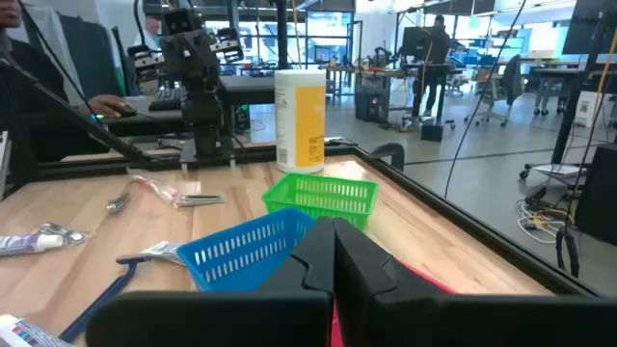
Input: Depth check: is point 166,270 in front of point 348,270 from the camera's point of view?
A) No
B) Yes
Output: A
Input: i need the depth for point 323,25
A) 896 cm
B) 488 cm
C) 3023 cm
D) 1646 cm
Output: B
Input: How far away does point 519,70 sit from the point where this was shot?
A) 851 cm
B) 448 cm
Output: B
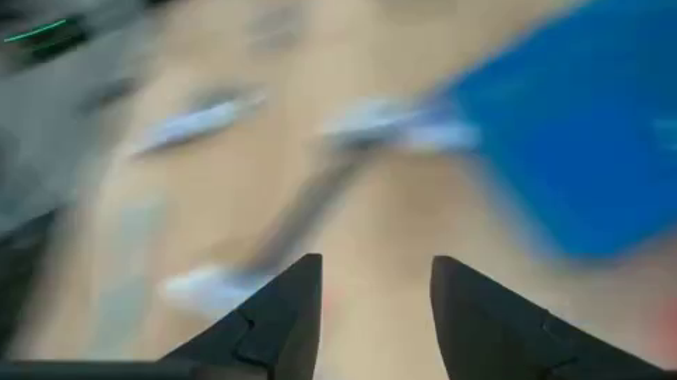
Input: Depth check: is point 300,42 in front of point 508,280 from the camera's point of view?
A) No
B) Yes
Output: A
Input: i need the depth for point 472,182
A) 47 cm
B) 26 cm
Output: B
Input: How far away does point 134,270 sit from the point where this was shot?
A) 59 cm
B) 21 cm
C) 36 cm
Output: C
